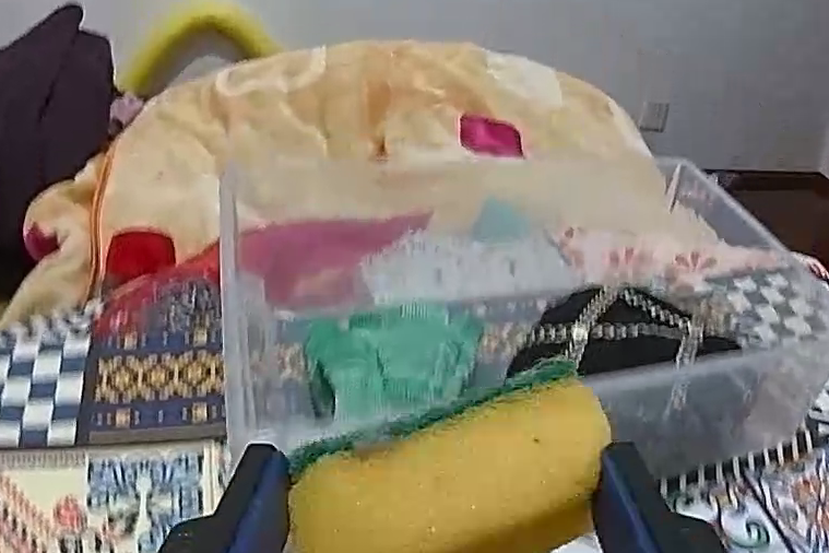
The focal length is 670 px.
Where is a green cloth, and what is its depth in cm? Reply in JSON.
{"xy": [387, 364], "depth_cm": 27.0}
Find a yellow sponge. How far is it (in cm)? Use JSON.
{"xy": [441, 507], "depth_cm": 11.1}
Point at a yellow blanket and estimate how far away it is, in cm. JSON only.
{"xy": [363, 97], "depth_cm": 81.3}
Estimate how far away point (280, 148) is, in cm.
76.6
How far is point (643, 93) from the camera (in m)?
1.871
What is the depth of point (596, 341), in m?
0.288
